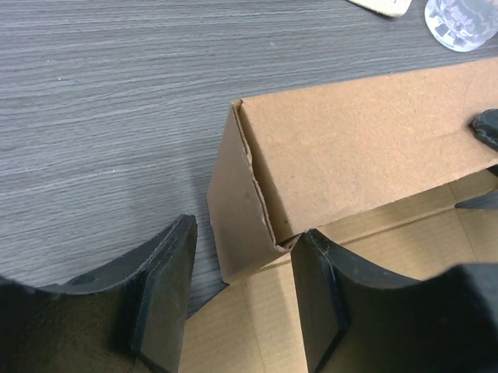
Question: For a robot that picked up the bottle near (462,25), which way would it carry it to reach the box near (369,159), left or right in the frame?
Answer: left

Question: Which vertical direction in the frame gets the bottle near (462,25) over to the box near (369,159)?
Answer: down

Question: compared to the bottle near (462,25), is the box near (369,159) closer to or farther from the camera?
Answer: closer

